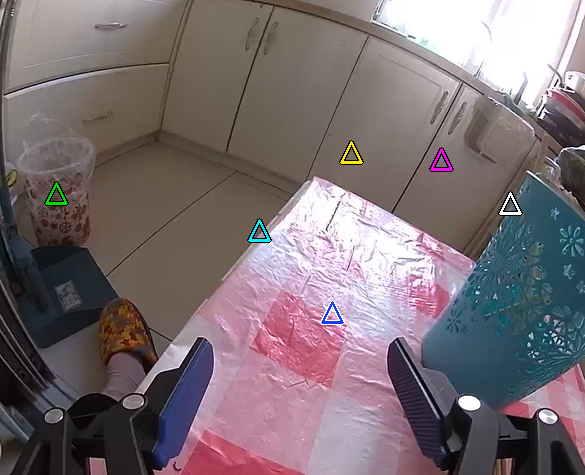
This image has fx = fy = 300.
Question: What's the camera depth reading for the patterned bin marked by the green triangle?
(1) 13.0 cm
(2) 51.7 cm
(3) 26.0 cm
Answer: (2) 51.7 cm

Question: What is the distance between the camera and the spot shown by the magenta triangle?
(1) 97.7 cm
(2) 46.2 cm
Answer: (1) 97.7 cm

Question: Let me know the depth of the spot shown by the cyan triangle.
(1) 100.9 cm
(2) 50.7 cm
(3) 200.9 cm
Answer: (1) 100.9 cm

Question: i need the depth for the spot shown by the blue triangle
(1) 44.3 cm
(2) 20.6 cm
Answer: (2) 20.6 cm

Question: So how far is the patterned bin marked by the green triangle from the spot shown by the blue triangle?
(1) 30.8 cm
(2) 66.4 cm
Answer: (2) 66.4 cm

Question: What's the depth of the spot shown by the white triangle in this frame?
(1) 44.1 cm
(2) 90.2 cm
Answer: (2) 90.2 cm

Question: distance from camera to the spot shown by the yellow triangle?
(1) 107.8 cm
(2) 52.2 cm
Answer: (1) 107.8 cm

